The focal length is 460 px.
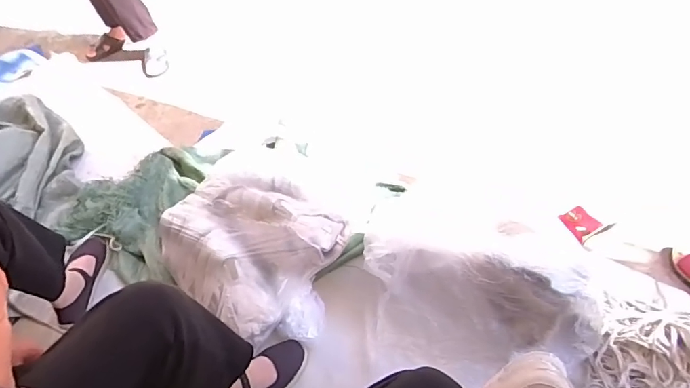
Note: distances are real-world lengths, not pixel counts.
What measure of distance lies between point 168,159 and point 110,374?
86.4 cm

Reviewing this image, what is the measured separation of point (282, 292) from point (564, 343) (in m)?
0.554

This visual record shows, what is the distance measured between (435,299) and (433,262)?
7.1 centimetres

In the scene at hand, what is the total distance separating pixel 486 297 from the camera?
84.9 centimetres

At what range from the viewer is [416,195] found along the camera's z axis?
1.246 m

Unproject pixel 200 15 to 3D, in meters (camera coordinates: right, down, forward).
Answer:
(-0.553, -0.683, 1.739)

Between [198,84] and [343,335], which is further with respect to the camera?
[198,84]

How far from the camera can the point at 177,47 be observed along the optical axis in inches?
69.96

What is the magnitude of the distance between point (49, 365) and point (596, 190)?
1.347 metres

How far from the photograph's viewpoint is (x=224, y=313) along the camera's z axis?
3.031 feet

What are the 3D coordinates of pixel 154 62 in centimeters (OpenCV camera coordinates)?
(-74.3, -51.1, 176.7)

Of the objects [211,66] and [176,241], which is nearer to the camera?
[176,241]

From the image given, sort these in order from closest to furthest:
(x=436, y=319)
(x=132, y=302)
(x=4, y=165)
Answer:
1. (x=132, y=302)
2. (x=436, y=319)
3. (x=4, y=165)

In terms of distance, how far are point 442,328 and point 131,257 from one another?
77.3cm

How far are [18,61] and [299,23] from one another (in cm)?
113.7

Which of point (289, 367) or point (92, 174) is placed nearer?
point (289, 367)

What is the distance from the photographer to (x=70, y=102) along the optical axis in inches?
64.10

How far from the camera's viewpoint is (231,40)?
1.755 metres

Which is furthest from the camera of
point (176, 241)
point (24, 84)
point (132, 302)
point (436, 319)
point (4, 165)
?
point (24, 84)

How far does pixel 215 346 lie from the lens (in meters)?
0.686

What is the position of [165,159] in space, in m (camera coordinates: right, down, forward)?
(-0.537, -0.102, 1.359)

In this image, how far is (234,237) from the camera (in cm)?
99.5

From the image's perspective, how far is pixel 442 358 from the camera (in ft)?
2.867
